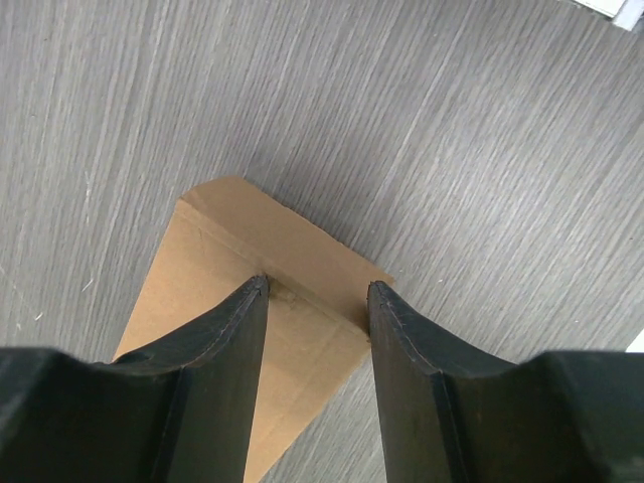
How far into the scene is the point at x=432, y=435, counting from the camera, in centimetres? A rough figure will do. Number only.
6
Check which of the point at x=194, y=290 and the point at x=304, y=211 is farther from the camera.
point at x=304, y=211
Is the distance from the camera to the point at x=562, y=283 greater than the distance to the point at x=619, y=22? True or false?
true
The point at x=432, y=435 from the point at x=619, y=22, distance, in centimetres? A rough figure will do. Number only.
20
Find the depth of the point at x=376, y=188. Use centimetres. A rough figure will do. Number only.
21
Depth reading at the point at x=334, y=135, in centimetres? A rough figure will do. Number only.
20
